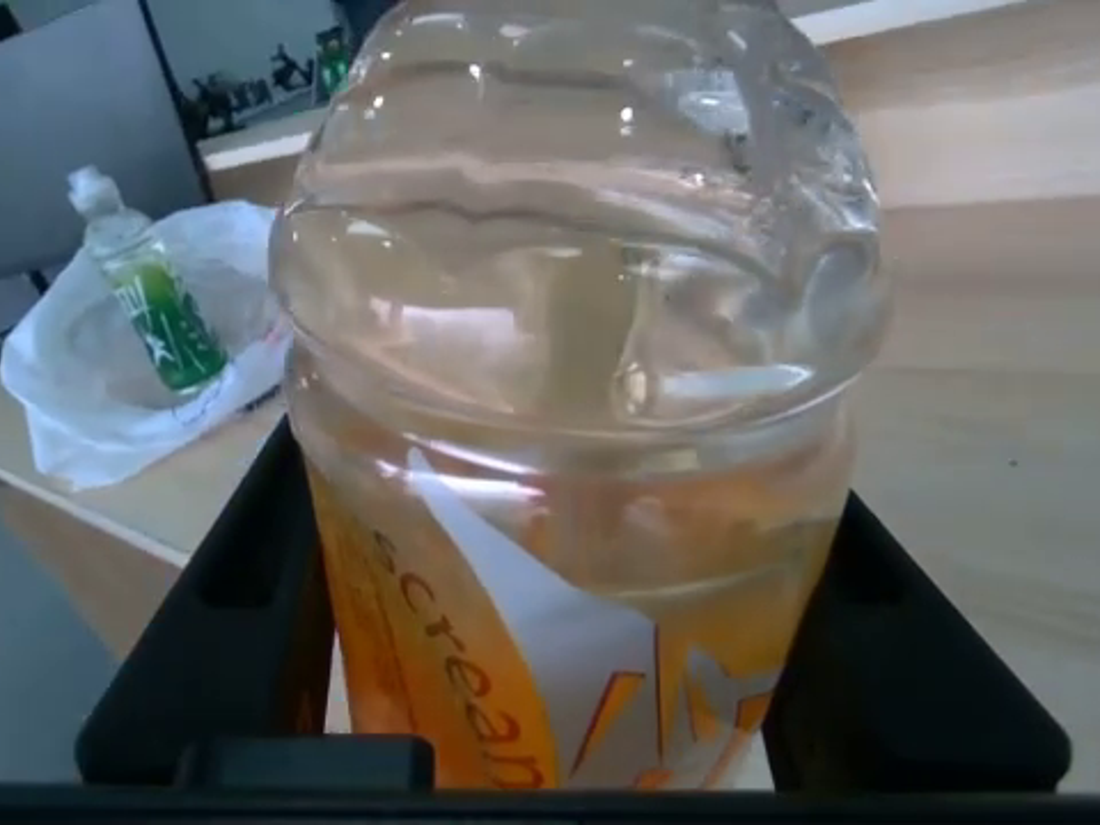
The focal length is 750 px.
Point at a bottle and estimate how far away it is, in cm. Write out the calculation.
Location: (127, 250)
Edges: (115, 293), (171, 261)
Size in the image = sqrt((171 - 115)^2 + (293 - 261)^2) = 64 px
Actual size: about 5.6 cm
Depth = focal length * actual size / size in the image = 750 * 5.6 / 64 = 65.6 cm
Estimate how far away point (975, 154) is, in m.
0.513
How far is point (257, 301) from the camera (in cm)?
78.8
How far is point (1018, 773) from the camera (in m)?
0.065
